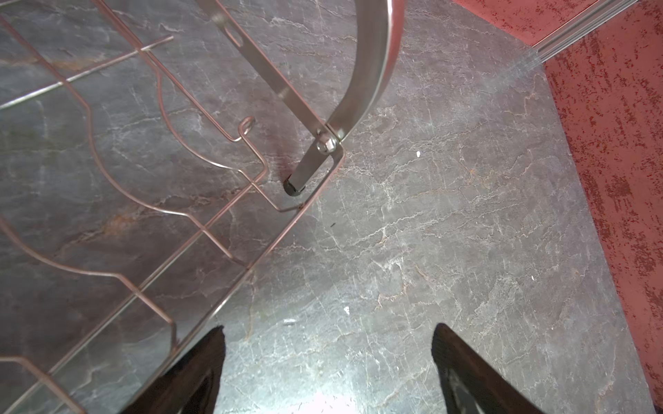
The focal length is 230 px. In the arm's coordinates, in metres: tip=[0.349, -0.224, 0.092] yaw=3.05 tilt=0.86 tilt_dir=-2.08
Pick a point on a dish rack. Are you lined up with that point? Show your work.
Dish rack: at (364, 79)
Going straight down, the gripper lands at: (277, 316)
Error right in the image ≈ 0.002 m
Error up in the image ≈ 0.095 m
Image right, in the arm's axes = (cos(yaw), sin(yaw)) = (cos(3.05), sin(3.05)) = (-0.996, 0.091)
Image up, in the arm's axes = (-sin(yaw), cos(yaw)) = (-0.091, -0.996)
Move = error right · image right + error up · image up = 0.002 · (-0.996, 0.091) + 0.095 · (-0.091, -0.996) = (-0.011, -0.094) m
Target = tip + move = (0.349, -0.224) + (-0.011, -0.094) = (0.338, -0.318) m
Length of the move = √((-0.011)² + (-0.094)²) = 0.095 m
Lined up (within 0.02 m)? 0.095 ≥ 0.02, so no
